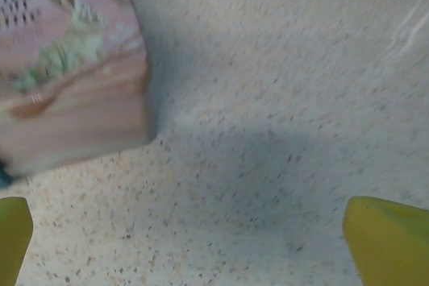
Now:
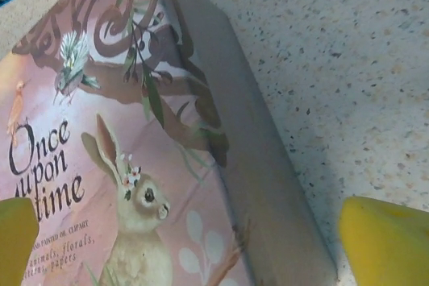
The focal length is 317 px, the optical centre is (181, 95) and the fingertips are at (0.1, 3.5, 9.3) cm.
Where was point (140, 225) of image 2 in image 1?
[86, 27]
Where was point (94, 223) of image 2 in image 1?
[48, 28]
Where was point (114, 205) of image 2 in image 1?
[67, 21]
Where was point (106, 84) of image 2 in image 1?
out of view
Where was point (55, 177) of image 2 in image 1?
[13, 11]
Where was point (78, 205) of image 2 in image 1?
[35, 21]
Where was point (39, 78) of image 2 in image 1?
out of view
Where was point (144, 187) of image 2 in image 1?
[92, 14]
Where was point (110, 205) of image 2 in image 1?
[63, 21]
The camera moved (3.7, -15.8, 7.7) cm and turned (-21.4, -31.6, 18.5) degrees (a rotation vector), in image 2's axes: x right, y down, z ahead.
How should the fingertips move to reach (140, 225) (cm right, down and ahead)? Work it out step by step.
Same point in image 1: (86, 27)
Lens distortion: small
Without the rotation = (86, 27) rotated by (21.4, 31.6, -18.5) degrees = (223, -101)
Shift in y = -101 − 225 = -326 px
Pixels from centre = -101 − 95 = -196 px
Depth = (focal length × move down − pixels from centre × move ahead) / shift = (317 × (-15.8) − (-196) × 7.7) / (-326) = (-5008.6 − (-1509.2)) / (-326) = -3499.4 / (-326) = 10.7 cm
Right of the camera = (x − centre x) × depth / focal length = (140 − 181) × 10.7 / 317 = -1.4 cm
Down from the camera = (y − centre y) × depth / focal length = (225 − 95) × 10.7 / 317 = 4.4 cm
Offset = (right, down, depth) − fingertips = (-1.4, 4.4, 10.7) − (0.1, 3.5, 9.3) = (-1.5, 0.9, 1.4) cm
Between the fingers? maybe
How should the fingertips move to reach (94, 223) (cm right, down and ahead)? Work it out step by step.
Same point in image 1: (48, 28)
Lens distortion: small
Without the rotation = (48, 28) rotated by (21.4, 31.6, -18.5) degrees = (189, -78)
Shift in y = -78 − 223 = -301 px
Pixels from centre = -78 − 95 = -173 px
Depth = (focal length × move down − pixels from centre × move ahead) / shift = (317 × (-15.8) − (-173) × 7.7) / (-301) = (-5008.6 − (-1332.1)) / (-301) = -3676.5 / (-301) = 12.2 cm
Right of the camera = (x − centre x) × depth / focal length = (94 − 181) × 12.2 / 317 = -3.3 cm
Down from the camera = (y − centre y) × depth / focal length = (223 − 95) × 12.2 / 317 = 4.9 cm
Offset = (right, down, depth) − fingertips = (-3.3, 4.9, 12.2) − (0.1, 3.5, 9.3) = (-3.4, 1.4, 2.9) cm
Between the fingers? no
